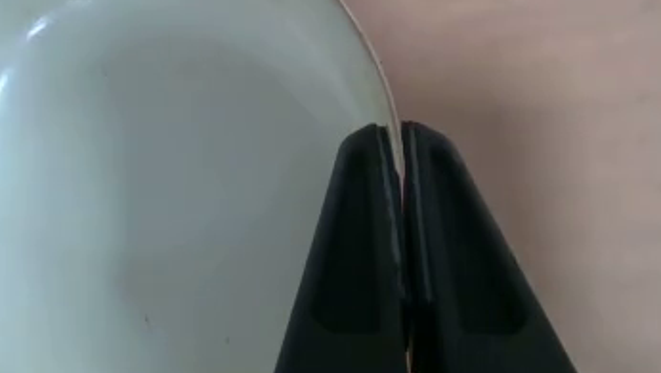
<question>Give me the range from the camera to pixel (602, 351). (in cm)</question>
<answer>around 14.4 centimetres</answer>
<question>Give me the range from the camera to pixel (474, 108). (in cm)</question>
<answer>around 15.7 centimetres</answer>
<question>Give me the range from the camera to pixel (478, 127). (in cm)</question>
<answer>around 15.6 centimetres</answer>
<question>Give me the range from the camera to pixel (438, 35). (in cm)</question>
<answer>around 16.0 centimetres</answer>
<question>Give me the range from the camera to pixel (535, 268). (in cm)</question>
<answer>around 15.0 centimetres</answer>
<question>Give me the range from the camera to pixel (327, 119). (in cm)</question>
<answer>around 15.1 centimetres</answer>
